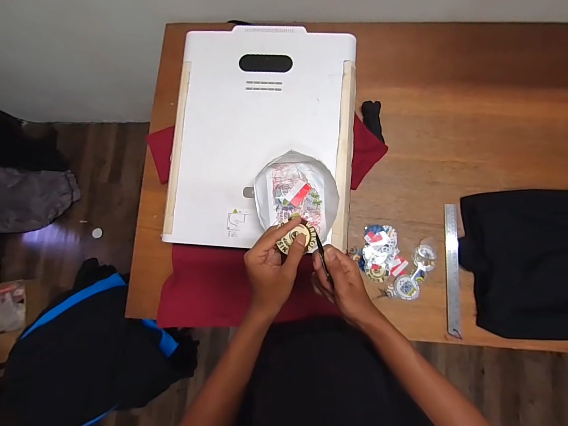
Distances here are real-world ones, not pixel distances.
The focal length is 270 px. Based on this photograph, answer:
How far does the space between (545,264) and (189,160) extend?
2.995ft

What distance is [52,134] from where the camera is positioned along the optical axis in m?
1.786

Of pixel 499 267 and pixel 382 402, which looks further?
pixel 499 267

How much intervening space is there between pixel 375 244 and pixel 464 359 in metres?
1.179

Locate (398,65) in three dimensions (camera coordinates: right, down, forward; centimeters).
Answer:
(33.7, -43.6, 79.1)

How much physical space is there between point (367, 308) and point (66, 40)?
2.091 metres

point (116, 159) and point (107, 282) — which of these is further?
point (116, 159)

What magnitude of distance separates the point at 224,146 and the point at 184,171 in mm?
106

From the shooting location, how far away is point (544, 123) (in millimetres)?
714

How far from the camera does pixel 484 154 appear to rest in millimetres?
729

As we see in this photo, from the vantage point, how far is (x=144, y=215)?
0.761m

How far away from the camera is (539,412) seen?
4.396ft

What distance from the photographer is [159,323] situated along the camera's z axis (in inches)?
28.06

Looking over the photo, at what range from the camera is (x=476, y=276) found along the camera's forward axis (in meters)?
0.686

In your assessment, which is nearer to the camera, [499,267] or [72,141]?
[499,267]

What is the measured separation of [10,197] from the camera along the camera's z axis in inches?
62.20

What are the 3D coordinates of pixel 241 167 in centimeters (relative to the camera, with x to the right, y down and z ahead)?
(-9.4, -10.0, 59.0)

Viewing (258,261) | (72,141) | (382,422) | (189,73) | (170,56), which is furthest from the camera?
(72,141)

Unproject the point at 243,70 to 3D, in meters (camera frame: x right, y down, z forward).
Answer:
(-0.093, -0.329, 0.620)

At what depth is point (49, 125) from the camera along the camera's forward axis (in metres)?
1.795

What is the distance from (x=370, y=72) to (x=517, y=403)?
5.714 ft

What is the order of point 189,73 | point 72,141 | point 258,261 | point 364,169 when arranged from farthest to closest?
point 72,141
point 364,169
point 189,73
point 258,261

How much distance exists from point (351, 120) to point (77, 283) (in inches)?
43.70
